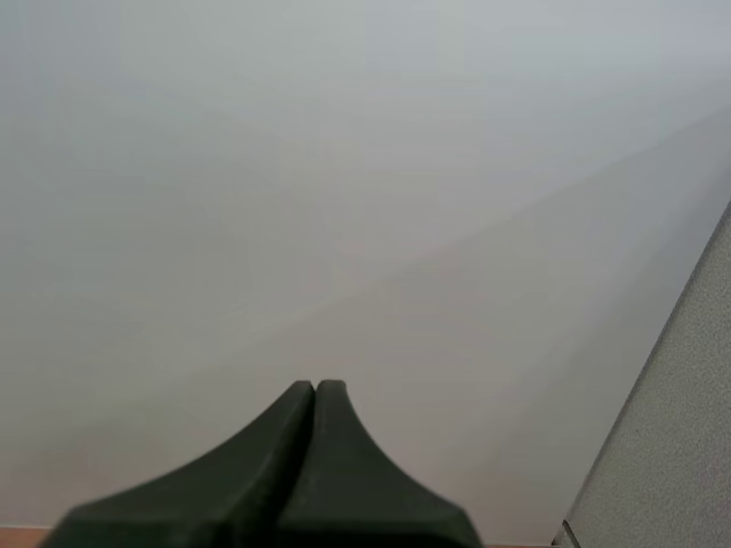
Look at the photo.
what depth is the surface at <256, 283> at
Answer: Approximately 41.6 cm.
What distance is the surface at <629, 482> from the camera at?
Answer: Approximately 52.3 cm.
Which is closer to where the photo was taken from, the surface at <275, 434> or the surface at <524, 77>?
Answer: The surface at <275, 434>.
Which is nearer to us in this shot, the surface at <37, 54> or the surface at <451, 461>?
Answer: The surface at <37, 54>.
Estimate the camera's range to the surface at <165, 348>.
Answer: Approximately 44.0 cm.
